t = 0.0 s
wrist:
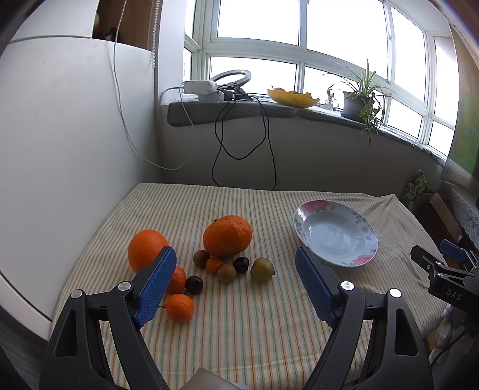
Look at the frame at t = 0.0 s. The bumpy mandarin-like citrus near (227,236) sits 9.2 inches from the camera.
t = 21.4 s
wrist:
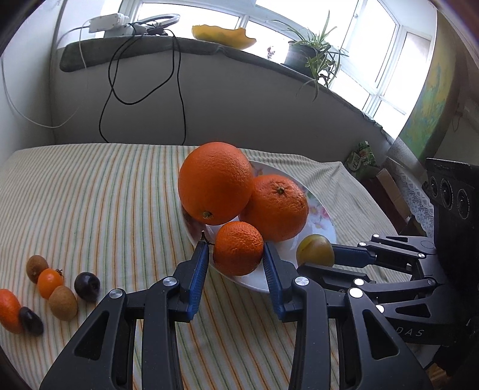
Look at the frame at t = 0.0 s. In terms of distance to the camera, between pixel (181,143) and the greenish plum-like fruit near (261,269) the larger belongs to pixel (181,143).
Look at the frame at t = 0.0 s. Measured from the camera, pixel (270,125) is 21.0 inches away.
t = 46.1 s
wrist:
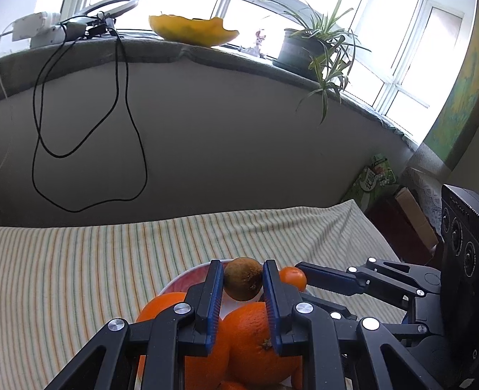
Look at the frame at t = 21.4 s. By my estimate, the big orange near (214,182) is 5.0 inches from the camera.
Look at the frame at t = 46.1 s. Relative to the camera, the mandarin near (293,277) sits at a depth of 5.8 inches.
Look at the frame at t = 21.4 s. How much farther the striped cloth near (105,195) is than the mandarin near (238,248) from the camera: 2.6 inches.
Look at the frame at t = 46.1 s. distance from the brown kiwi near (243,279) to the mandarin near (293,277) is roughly 2.2 inches
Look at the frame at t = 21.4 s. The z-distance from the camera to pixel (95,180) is 7.0 inches.
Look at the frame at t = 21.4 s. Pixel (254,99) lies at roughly 18.1 inches from the camera.
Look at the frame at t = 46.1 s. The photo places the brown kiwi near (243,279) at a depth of 4.3 inches.
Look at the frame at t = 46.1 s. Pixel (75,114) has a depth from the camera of 11.0 inches.
